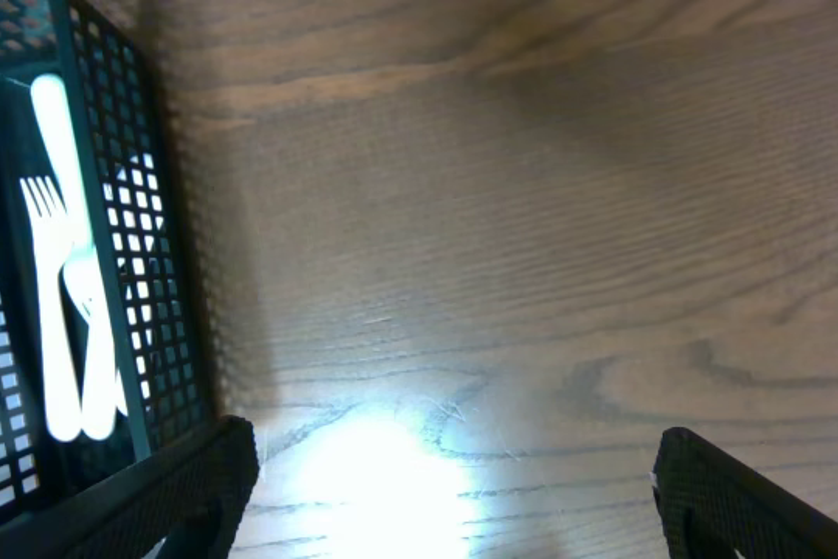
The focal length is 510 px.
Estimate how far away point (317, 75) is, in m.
0.303
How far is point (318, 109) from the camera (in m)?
0.304
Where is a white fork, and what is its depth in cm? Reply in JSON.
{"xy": [44, 204], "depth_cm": 29.7}
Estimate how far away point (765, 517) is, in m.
0.064
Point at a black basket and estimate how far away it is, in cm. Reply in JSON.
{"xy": [27, 38], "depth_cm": 28.7}
